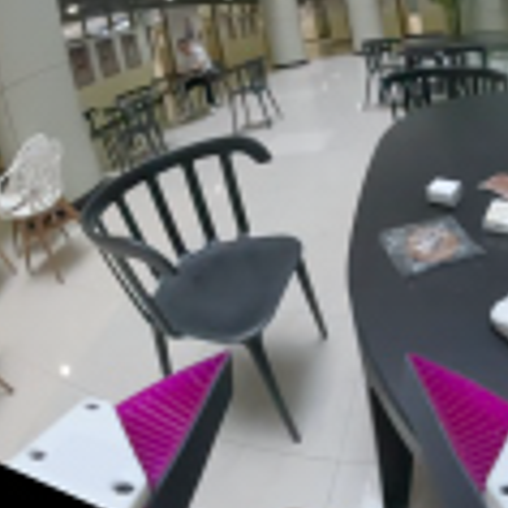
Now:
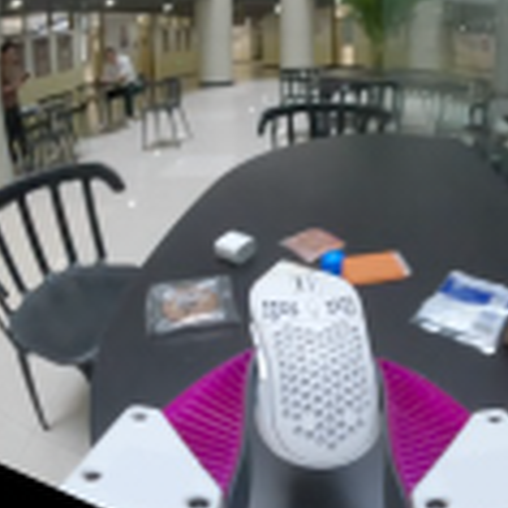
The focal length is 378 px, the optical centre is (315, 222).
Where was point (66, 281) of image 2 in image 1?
[207, 260]
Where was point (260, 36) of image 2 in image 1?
[324, 14]
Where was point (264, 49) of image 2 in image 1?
[330, 26]
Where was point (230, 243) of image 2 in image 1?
[442, 188]
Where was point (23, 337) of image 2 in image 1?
[173, 319]
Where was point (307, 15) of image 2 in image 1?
out of view
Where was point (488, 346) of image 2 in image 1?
out of view
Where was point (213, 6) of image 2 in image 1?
out of view
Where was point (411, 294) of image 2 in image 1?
out of view
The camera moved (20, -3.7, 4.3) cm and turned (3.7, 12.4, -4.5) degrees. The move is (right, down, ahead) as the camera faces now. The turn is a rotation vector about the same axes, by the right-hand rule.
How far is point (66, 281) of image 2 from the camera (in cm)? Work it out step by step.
In image 1: (207, 260)
Lens distortion: too large to triangulate
Depth ≈ 97.0 cm
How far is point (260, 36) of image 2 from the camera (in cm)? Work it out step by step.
In image 1: (324, 14)
Lens distortion: too large to triangulate
Depth ≈ 805.3 cm
